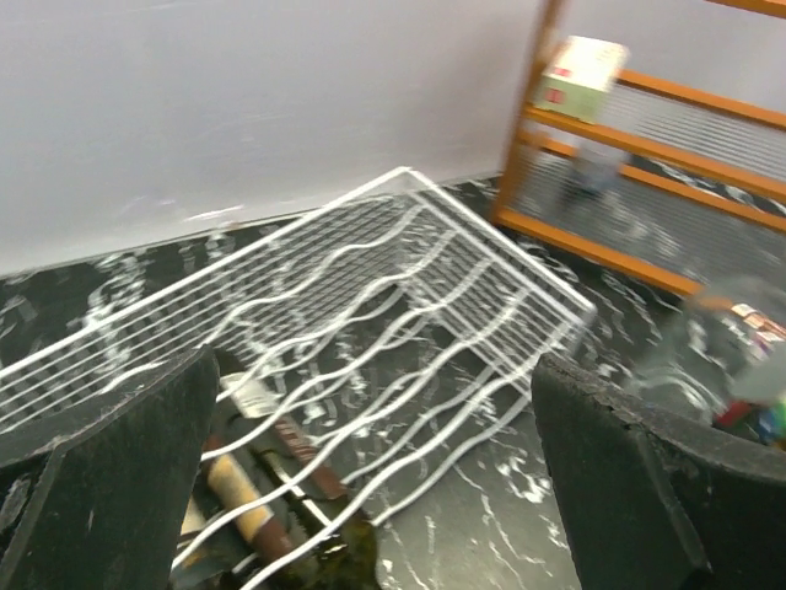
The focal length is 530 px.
In this image, how far are the gripper's fingertips from the bottle at x=733, y=353 (cm)?
32.6
how much left or right till im lined up with the wine rack at x=389, y=263
Report lengths in cm.
1.5 right
If we only count the gripper's forward direction, how far is the wine rack at x=389, y=263 from the fingertips (cm)?
32.5
